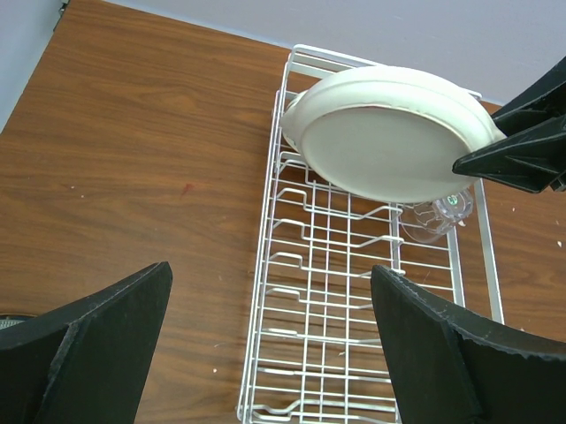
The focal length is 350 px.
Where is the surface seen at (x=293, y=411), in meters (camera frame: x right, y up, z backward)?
(0.005, -0.217, -0.377)

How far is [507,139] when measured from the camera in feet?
0.86

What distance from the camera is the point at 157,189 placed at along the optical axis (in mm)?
442

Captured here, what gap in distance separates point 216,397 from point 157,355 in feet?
0.26

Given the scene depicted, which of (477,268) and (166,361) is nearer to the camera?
(166,361)

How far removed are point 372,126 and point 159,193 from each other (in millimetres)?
286

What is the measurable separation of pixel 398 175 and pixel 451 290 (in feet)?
0.79

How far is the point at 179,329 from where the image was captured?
38.8 centimetres

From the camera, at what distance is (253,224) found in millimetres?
454

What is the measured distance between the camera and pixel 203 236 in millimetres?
433

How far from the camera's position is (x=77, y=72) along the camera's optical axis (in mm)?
478

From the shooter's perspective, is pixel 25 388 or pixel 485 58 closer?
pixel 25 388

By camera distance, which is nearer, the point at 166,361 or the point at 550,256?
the point at 166,361

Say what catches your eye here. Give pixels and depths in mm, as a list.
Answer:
- dish rack (354, 292): 445 mm

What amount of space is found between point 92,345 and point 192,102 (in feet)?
1.54

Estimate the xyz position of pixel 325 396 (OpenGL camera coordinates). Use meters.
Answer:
(0.042, -0.208, -0.393)

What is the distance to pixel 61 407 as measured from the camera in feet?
0.25

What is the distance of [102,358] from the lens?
0.303ft
